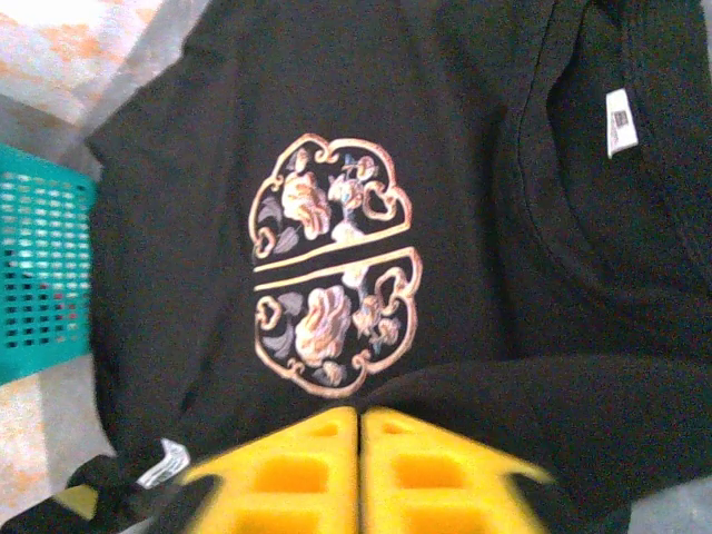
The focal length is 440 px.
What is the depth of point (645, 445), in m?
0.126
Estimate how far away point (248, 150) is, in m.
0.307
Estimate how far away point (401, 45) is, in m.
0.223
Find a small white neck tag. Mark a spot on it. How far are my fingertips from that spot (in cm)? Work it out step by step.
Where the fingertips would meet: pixel (362, 427), depth: about 9.3 cm
Small white neck tag: pixel (621, 120), depth: about 15.9 cm
Forward = object depth - fingertip depth = 15.9 - 9.3 = 6.6 cm
Right of the fingertips: about 9.6 cm
Down from the fingertips: about -8.8 cm
Distance = sqrt(forward^2 + right^2 + down^2) = sqrt(6.6^2 + 9.6^2 + (-8.8)^2) = 14.6 cm
